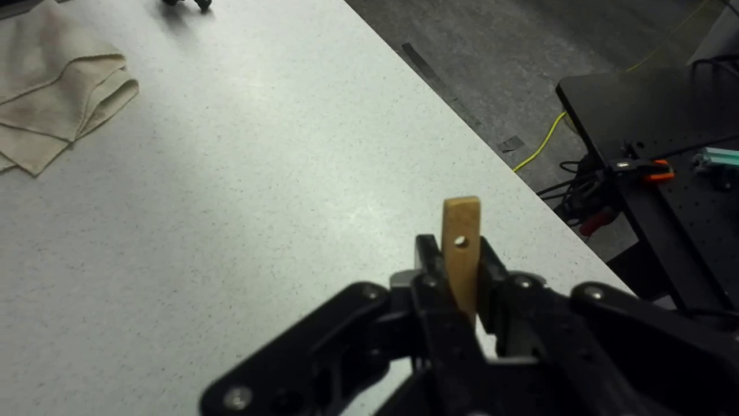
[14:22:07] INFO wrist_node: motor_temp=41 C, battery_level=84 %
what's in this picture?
a black robot gripper holds a flat wooden piece with a hole in it above a pale speckled table, with a folded beige cloth off to the left.
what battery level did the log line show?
84 %
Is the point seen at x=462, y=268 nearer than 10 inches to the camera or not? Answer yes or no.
Yes.
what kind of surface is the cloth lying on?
a white speckled tabletop
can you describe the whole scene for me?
a black gripper at the bottom is gripping a light wooden piece with a round hole near its end, over a mostly bare white table. a beige cloth lies at the upper left, and a bit of some dark object shows at the top edge. to the right there's a grey floor with a yellow cable, plus a black surface with some tools or clamps on it.
